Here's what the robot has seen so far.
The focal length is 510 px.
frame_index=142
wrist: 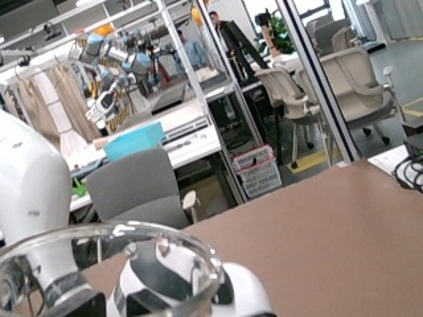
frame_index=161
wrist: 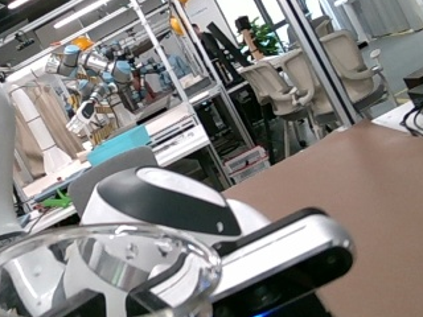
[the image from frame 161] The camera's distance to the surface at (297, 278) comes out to 25.8 centimetres.
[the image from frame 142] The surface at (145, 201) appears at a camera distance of 247.3 centimetres.
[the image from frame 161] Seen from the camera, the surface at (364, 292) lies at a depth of 65.6 centimetres.
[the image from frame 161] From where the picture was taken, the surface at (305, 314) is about 27.3 centimetres away.
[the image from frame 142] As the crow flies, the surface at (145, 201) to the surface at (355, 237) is 151.4 centimetres.
